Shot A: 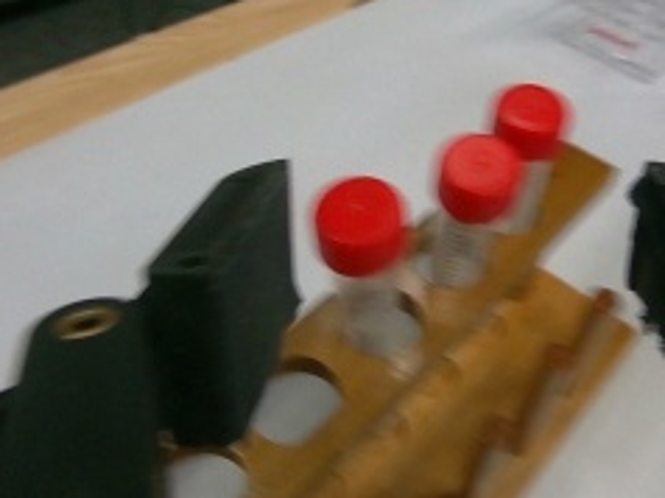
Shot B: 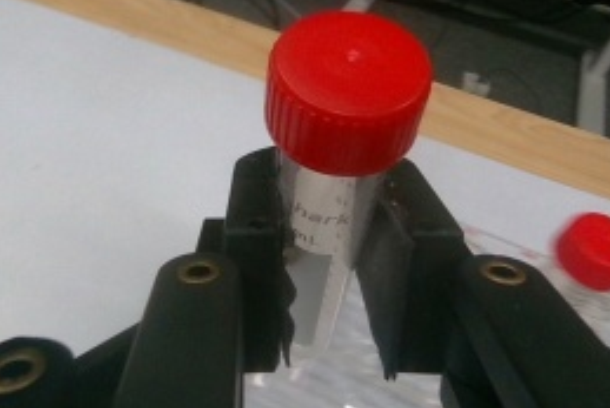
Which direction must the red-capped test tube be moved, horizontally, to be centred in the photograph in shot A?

left

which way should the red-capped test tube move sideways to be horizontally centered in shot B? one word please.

left

